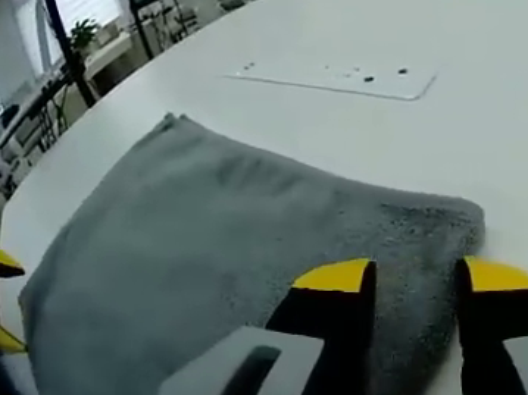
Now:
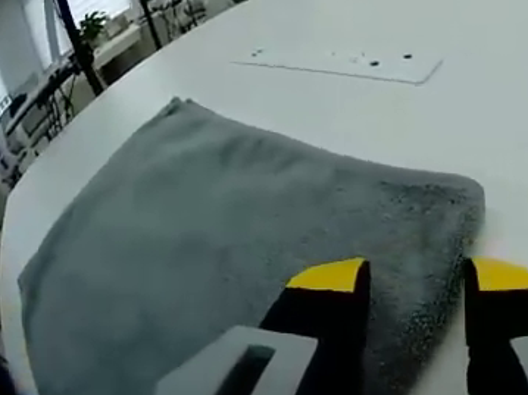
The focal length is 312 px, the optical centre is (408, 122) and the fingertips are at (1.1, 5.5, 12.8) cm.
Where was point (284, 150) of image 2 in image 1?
[282, 171]
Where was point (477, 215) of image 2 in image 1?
[477, 236]
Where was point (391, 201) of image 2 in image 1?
[392, 224]
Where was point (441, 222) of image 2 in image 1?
[443, 244]
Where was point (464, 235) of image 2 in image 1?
[465, 256]
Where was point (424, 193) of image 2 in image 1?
[425, 216]
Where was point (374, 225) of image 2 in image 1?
[376, 248]
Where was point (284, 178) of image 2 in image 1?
[283, 200]
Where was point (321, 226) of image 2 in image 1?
[323, 251]
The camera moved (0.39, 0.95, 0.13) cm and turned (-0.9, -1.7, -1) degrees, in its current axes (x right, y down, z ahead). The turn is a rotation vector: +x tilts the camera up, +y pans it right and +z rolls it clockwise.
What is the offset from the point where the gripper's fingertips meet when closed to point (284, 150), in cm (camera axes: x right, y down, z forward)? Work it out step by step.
Match in image 1: (282, 171)
Lens distortion: too large to triangulate
Depth ≈ 20.0 cm
Right of the camera ≈ -8.5 cm
Down from the camera ≈ 1.9 cm
Offset = (right, down, depth) − fingertips = (-8.5, 1.9, 20.0) − (1.1, 5.5, 12.8) = (-9.6, -3.6, 7.2) cm
Would the fingertips close on that exact spot? no
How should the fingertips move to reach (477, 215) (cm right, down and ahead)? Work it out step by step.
Match in image 1: (477, 236)
Lens distortion: too large to triangulate
Depth ≈ 14.2 cm
Right of the camera ≈ 3.3 cm
Down from the camera ≈ 4.4 cm
Offset = (right, down, depth) − fingertips = (3.3, 4.4, 14.2) − (1.1, 5.5, 12.8) = (2.2, -1.1, 1.4) cm
Would the fingertips close on that exact spot? maybe
